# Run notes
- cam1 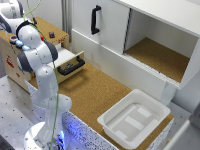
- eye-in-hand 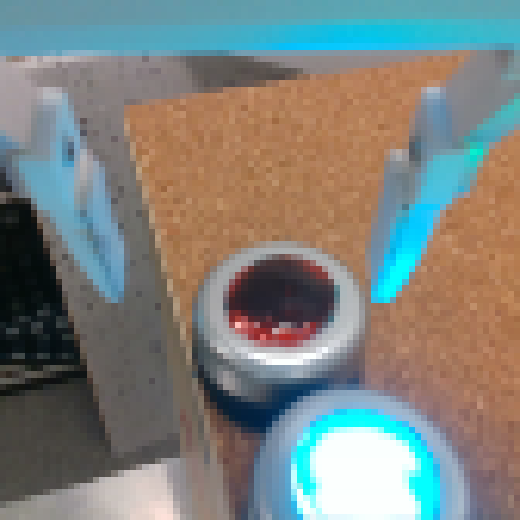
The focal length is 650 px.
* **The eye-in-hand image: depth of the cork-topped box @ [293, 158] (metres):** 0.362
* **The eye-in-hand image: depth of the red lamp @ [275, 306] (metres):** 0.234
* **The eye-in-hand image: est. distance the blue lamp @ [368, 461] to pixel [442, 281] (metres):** 0.129
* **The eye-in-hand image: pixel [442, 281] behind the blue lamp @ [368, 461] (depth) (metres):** 0.108
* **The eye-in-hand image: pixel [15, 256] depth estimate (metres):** 1.545
